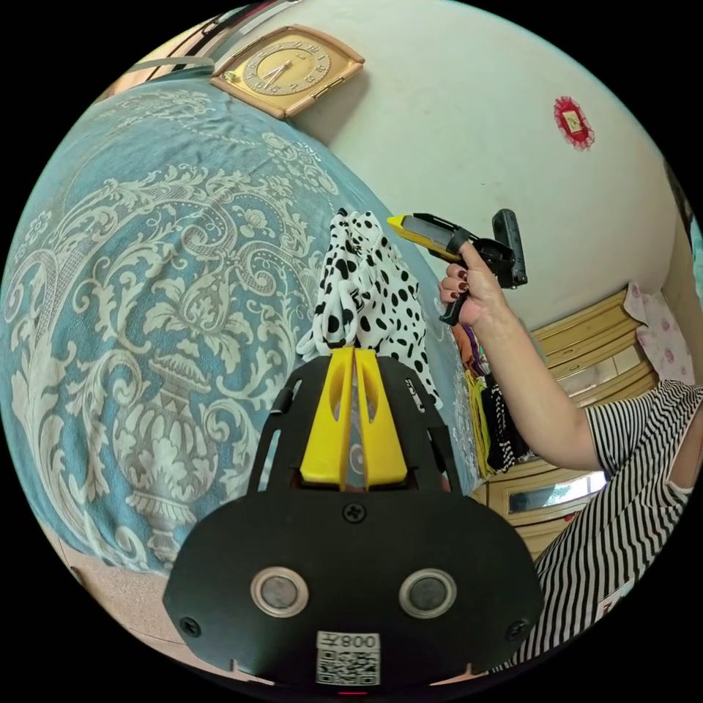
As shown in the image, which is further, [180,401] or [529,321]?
[529,321]

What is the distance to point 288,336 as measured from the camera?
0.25 meters

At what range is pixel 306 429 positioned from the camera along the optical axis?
76 mm

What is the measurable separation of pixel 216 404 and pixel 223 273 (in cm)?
14.7

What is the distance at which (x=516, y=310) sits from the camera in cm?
146.6

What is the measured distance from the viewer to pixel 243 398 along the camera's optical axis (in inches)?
7.09

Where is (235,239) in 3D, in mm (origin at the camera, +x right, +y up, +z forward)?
(-158, 160, 220)

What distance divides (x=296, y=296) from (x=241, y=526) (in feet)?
0.90

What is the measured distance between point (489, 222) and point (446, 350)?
852 millimetres

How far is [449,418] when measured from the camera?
0.60m

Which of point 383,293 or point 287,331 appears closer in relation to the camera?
point 287,331

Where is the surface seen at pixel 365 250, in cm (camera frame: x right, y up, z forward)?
(2.6, 24.4, 42.2)

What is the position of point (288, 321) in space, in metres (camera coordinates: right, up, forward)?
(-0.084, 0.048, 0.253)

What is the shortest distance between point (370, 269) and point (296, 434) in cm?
38.2

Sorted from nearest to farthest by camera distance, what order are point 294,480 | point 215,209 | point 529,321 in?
point 294,480, point 215,209, point 529,321

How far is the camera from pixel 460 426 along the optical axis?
0.67 meters

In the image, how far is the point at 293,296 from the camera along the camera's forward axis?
10.67 inches

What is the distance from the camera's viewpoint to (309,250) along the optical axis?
1.097 ft

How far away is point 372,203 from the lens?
0.72 m

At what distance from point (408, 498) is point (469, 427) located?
2.891ft

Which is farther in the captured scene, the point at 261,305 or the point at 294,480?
the point at 261,305

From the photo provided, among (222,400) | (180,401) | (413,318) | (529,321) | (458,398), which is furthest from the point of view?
(529,321)

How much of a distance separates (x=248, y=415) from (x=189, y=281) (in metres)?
0.15
